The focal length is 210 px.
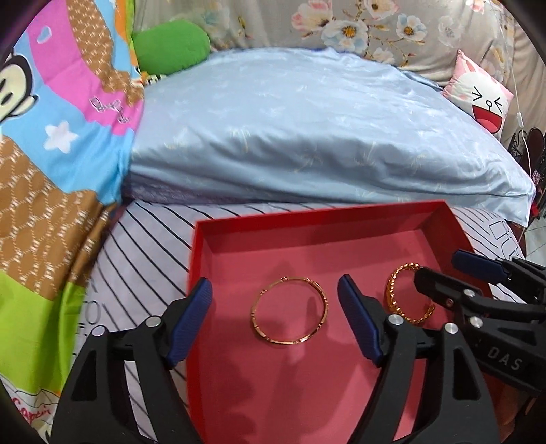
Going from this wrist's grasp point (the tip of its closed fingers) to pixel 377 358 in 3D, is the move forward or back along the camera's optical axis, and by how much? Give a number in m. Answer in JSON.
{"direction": "back", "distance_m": 0.073}

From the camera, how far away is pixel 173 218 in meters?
0.216

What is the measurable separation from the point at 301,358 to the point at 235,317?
2.40 inches

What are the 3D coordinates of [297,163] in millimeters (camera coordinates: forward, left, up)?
(278, -33, 80)

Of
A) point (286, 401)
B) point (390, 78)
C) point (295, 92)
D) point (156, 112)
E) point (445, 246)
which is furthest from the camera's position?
point (390, 78)

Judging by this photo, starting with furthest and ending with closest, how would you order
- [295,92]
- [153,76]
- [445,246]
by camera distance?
[153,76], [295,92], [445,246]

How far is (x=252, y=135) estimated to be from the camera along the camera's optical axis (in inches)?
9.95

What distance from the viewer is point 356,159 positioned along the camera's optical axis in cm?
27.0

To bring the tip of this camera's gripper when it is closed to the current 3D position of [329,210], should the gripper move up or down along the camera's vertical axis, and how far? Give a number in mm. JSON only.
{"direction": "up", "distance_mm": 43}

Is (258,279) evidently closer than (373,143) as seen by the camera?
Yes

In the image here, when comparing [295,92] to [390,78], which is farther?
[390,78]

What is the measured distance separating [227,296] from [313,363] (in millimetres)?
88

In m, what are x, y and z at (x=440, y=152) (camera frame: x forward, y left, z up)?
(0.262, -0.288, 0.119)

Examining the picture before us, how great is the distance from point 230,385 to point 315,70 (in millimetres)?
716

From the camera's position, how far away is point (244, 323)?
0.150 metres

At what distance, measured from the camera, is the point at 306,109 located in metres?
0.302

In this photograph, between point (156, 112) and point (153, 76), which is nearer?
point (156, 112)

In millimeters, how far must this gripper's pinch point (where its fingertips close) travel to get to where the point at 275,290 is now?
42

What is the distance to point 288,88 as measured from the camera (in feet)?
1.220

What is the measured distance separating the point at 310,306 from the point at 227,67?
69.9 cm

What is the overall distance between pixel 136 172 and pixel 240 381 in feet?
1.009

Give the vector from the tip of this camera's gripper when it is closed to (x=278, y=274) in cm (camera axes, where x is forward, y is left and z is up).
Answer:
(4.5, -0.5, -1.0)

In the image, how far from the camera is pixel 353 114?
0.990 feet

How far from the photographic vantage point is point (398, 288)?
16.2cm

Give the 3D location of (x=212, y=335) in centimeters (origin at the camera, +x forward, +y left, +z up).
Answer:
(14.3, 4.7, -8.9)

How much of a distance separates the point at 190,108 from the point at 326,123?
23.3cm

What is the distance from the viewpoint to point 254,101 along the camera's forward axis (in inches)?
12.64
